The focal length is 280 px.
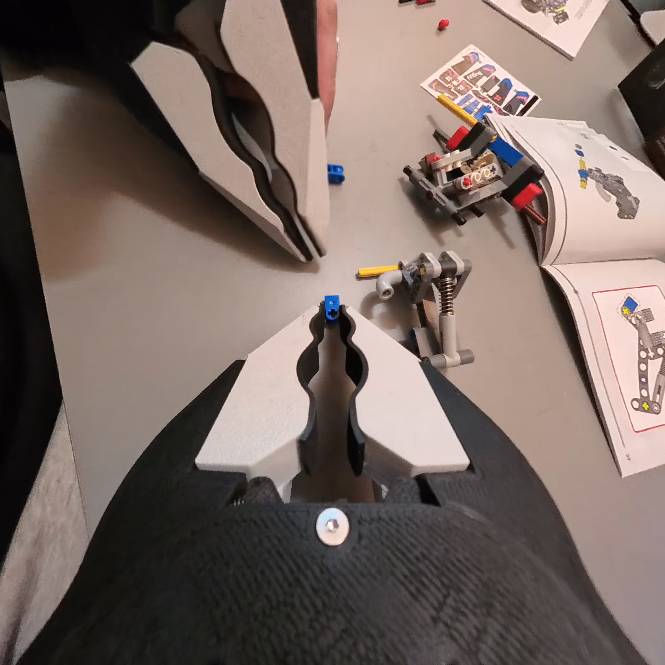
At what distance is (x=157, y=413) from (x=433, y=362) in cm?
13.1

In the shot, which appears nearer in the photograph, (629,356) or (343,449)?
(343,449)

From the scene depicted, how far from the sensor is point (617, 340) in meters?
0.176

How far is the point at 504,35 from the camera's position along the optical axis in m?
0.260

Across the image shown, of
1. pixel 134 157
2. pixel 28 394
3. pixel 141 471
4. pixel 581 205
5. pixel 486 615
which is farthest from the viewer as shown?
pixel 581 205

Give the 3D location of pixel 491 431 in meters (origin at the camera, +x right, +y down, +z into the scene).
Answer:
(0.041, 0.025, 0.072)

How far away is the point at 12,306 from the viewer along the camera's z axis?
0.138 metres

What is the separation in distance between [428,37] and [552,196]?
0.185m

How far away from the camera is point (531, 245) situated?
0.644 ft

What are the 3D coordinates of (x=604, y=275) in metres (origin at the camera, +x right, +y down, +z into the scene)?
(0.183, -0.038, 0.188)

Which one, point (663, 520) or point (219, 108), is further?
point (663, 520)

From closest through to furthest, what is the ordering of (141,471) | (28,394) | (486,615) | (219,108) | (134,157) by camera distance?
(486,615)
(141,471)
(219,108)
(28,394)
(134,157)

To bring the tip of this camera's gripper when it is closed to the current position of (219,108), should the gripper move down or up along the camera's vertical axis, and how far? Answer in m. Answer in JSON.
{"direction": "up", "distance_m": 0.081}

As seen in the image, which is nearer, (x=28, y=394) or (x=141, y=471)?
(x=141, y=471)

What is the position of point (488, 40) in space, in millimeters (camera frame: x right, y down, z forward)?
(141, -265, 253)

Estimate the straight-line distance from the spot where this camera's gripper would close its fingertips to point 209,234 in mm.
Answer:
80

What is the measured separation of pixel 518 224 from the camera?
0.199 m

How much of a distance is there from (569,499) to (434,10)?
395 mm

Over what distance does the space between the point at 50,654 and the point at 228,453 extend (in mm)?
35

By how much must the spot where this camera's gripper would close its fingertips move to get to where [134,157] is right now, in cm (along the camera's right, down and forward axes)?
(-11.4, -8.7, 0.8)

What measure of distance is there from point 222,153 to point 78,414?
0.433ft

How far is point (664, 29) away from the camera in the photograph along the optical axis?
30.9cm

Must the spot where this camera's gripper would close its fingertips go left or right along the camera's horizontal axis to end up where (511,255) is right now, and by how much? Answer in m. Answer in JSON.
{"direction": "right", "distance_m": 0.122}

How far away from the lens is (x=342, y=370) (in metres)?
0.149

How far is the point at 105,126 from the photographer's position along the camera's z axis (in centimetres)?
16.3

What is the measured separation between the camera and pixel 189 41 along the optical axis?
0.391ft
